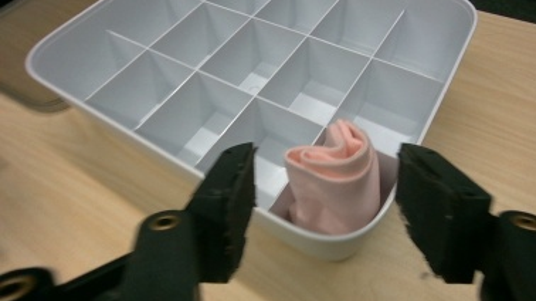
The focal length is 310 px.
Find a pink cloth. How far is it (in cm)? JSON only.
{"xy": [332, 172], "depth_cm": 15.6}
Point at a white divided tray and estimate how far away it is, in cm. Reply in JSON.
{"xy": [209, 63], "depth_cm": 27.1}
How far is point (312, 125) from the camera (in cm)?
22.6
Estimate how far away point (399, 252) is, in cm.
22.4
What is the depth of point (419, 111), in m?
0.269
